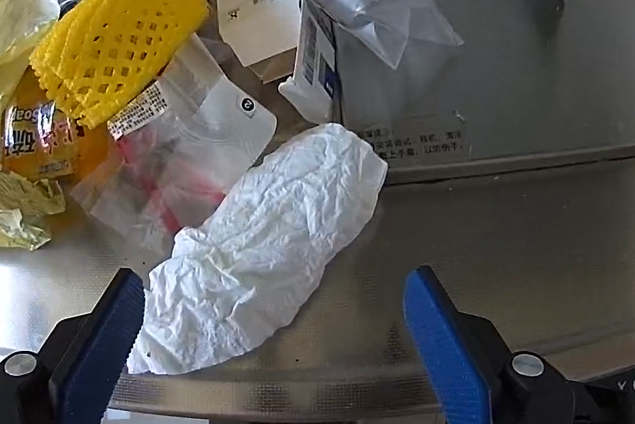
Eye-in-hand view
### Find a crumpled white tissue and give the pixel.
(265, 245)

